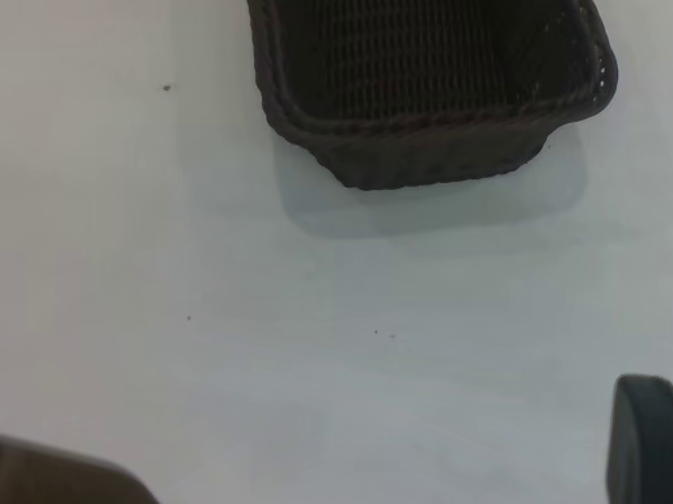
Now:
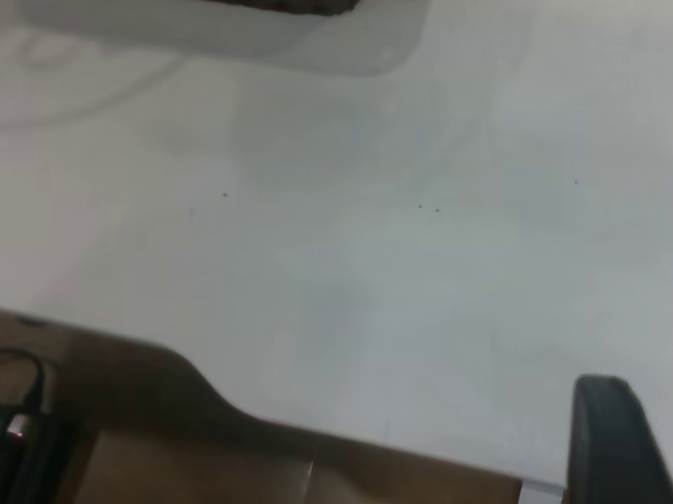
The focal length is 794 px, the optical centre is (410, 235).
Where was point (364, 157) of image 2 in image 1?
[325, 286]
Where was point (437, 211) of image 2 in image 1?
[392, 337]
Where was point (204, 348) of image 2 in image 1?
[158, 468]
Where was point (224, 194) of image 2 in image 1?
[189, 317]
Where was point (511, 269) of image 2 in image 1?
[461, 393]
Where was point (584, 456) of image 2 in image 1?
on the gripper
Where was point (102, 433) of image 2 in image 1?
out of view
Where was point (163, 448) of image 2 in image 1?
out of view
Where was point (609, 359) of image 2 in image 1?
[555, 483]
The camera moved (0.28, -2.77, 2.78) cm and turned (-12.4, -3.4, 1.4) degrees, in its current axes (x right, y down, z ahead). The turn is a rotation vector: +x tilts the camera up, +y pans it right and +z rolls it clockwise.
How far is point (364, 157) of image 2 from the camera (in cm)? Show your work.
Same point in image 1: (325, 286)
Lens distortion: small
Without the rotation = (325, 286) rotated by (12.4, 3.4, -1.4) degrees = (371, 115)
Disparity in y = 115 - 157 = -42 px
Pixels from centre = 115 - 235 = -120 px
Depth = (focal length × move down - pixels from centre × move ahead) / disparity = (794 × (-2.77) - (-120) × 2.78) / (-42) = (-2199.38 - (-333.6)) / (-42) = -1865.78 / (-42) = 44.4 cm
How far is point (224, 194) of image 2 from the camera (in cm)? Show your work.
Same point in image 1: (189, 317)
Lens distortion: small
Without the rotation = (189, 317) rotated by (12.4, 3.4, -1.4) degrees = (239, 149)
Disparity in y = 149 - 194 = -45 px
Pixels from centre = 149 - 235 = -86 px
Depth = (focal length × move down - pixels from centre × move ahead) / disparity = (794 × (-2.77) - (-86) × 2.78) / (-45) = (-2199.38 - (-239.08)) / (-45) = -1960.3 / (-45) = 43.6 cm
